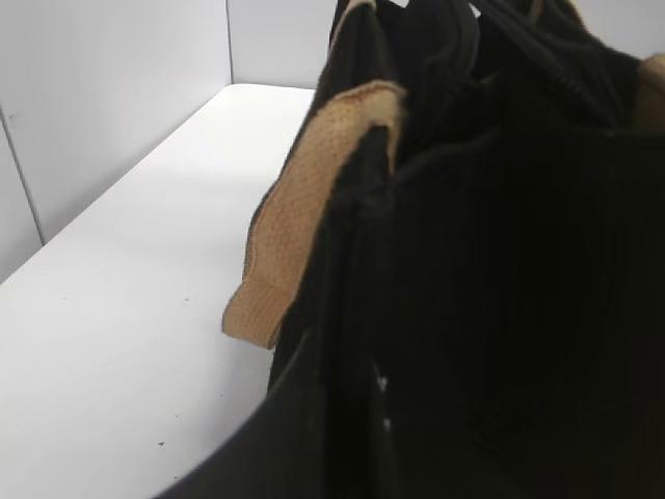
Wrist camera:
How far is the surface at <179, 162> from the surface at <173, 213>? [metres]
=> 0.094m
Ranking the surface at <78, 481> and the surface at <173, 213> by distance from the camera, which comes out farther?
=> the surface at <173, 213>
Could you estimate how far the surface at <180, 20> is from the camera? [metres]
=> 0.535m
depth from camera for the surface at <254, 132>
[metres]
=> 0.567m
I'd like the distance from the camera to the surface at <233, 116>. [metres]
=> 0.604m
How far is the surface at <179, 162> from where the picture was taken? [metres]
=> 0.502m
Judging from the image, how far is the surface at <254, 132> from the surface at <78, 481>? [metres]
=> 0.404m
